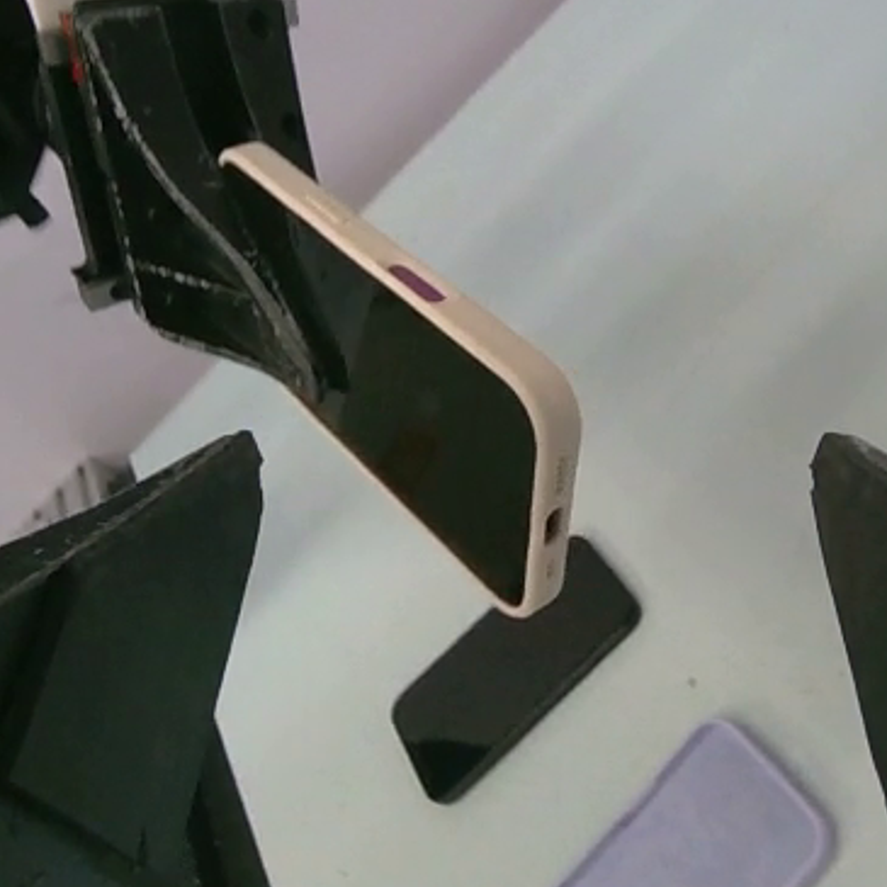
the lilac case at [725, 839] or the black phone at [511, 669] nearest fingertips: the lilac case
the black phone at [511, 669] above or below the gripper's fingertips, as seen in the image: below
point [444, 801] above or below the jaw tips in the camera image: below
